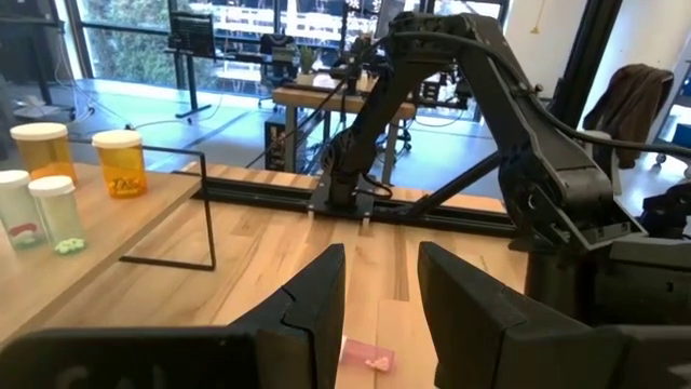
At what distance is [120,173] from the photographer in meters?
0.373

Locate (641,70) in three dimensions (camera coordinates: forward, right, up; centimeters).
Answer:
(202.2, 171.2, 74.2)

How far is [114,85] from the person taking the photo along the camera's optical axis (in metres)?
4.478

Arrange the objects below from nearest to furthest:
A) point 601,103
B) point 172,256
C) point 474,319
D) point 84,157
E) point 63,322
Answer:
1. point 474,319
2. point 63,322
3. point 172,256
4. point 601,103
5. point 84,157

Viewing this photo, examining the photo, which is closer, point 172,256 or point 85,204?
point 85,204

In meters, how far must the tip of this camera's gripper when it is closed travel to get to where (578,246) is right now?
0.213

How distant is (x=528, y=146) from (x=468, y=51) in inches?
4.65

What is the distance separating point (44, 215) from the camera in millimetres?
279

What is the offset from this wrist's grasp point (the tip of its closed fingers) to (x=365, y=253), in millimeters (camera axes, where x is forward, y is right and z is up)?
(483, 18, -75)

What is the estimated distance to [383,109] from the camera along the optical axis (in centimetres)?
52.3

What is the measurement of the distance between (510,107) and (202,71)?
468.9 cm

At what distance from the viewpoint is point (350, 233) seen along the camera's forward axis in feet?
2.121

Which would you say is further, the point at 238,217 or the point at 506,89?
the point at 238,217

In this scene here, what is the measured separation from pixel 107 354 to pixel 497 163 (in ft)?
2.177

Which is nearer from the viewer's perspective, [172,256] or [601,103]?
[172,256]

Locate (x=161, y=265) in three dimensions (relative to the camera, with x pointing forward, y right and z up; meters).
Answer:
(0.516, -0.278, -0.100)

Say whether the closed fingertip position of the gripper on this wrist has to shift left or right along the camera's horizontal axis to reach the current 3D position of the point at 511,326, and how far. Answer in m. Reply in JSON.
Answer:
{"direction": "right", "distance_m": 0.017}

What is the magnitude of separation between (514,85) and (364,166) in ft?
1.193

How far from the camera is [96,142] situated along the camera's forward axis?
14.10 inches

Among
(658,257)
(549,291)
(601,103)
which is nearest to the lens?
(658,257)

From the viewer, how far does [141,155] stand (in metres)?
0.388

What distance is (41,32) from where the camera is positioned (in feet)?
10.882

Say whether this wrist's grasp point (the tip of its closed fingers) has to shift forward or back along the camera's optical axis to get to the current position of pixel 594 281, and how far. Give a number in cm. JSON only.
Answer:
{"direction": "forward", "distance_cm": 14.8}

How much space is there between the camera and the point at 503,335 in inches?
2.28

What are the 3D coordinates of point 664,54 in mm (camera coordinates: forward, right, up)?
(3444, 3135, 1423)

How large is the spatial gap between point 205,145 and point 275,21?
5.537 ft

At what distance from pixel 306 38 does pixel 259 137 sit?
1.308m
